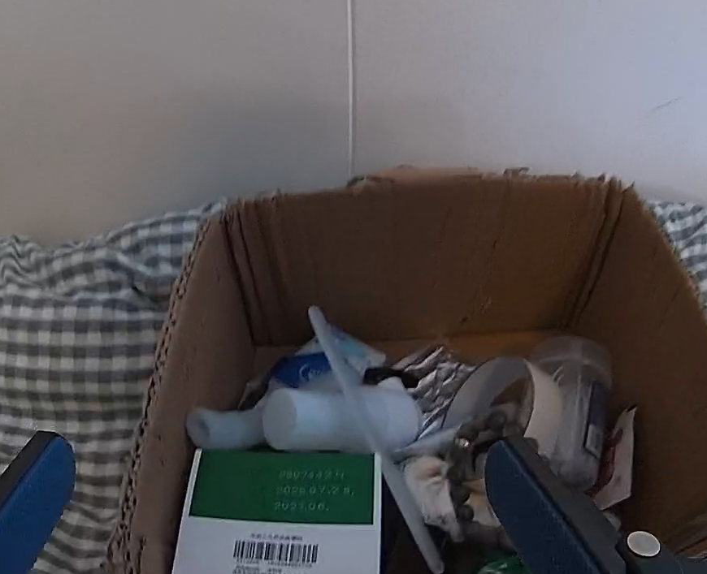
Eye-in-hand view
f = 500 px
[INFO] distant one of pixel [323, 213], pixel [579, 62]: Pixel [579, 62]
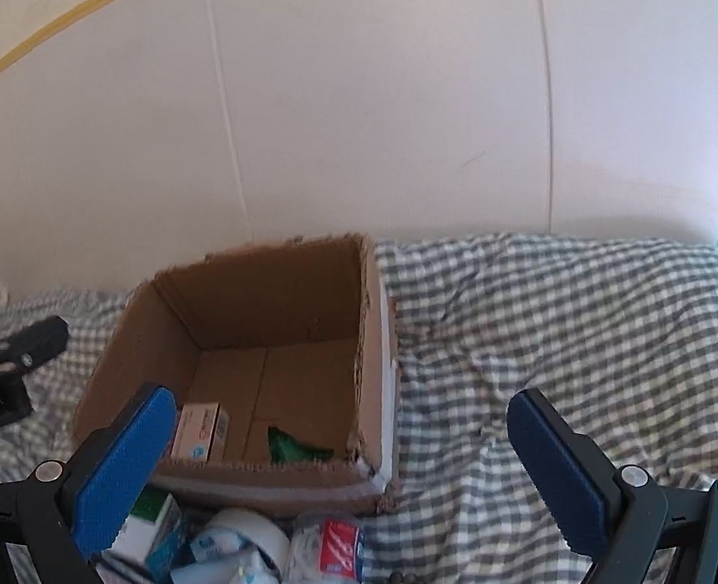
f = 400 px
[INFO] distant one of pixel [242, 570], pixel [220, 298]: Pixel [220, 298]
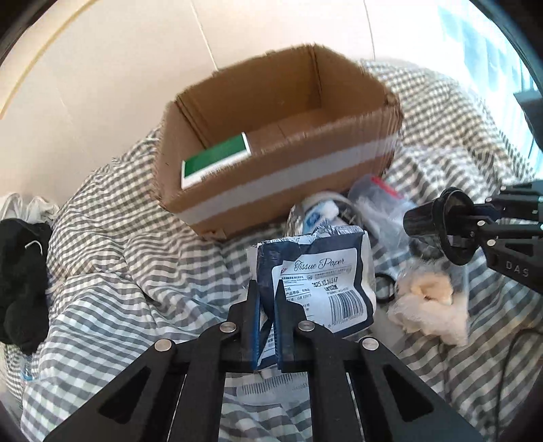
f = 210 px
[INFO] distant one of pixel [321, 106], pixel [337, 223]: Pixel [321, 106]
